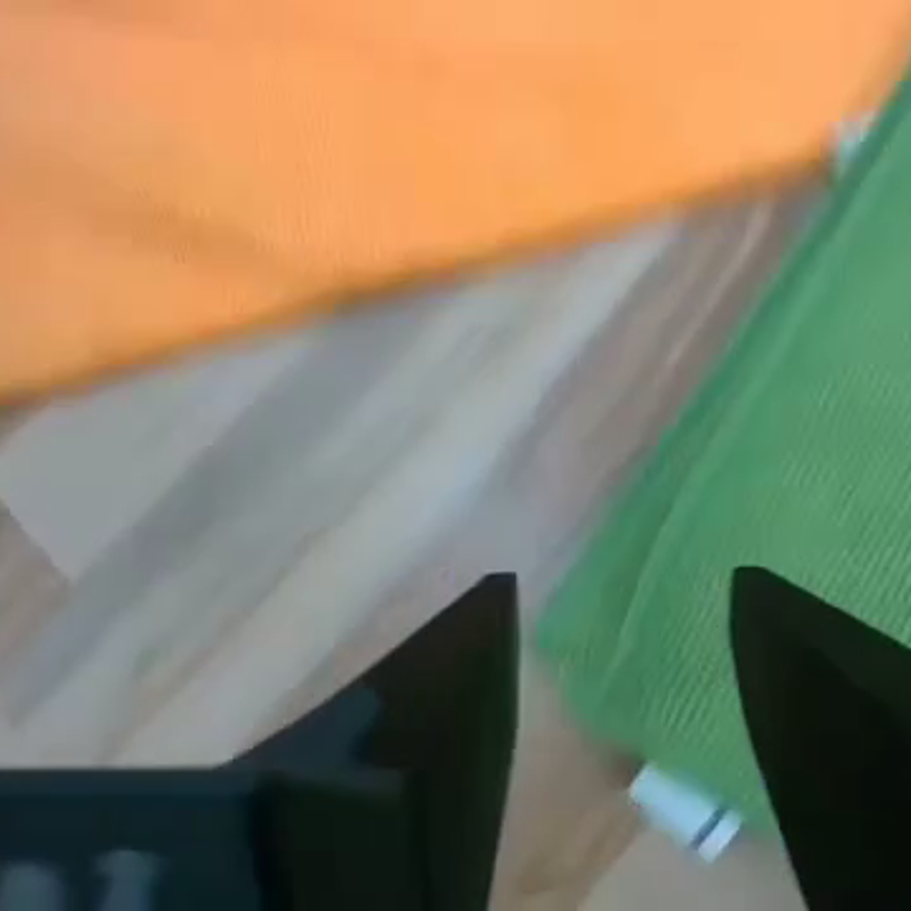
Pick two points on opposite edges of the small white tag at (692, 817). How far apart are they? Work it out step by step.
Physical span ≈ 2.1 cm
Edge pixels: (637, 777), (729, 844)
Apparent span = √((729 - 637)² + (844 - 777)²) = 114 px
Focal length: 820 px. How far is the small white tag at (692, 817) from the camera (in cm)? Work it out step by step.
Depth = focal length × physical span / apparent span = 820 × 2.1 / 114 = 15.1 cm
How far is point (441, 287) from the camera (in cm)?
20.2
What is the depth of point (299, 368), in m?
0.200
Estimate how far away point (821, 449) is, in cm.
17.7
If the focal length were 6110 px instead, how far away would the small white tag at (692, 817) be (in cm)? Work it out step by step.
Depth = focal length × physical span / apparent span = 6110 × 2.1 / 114 = 112.6 cm
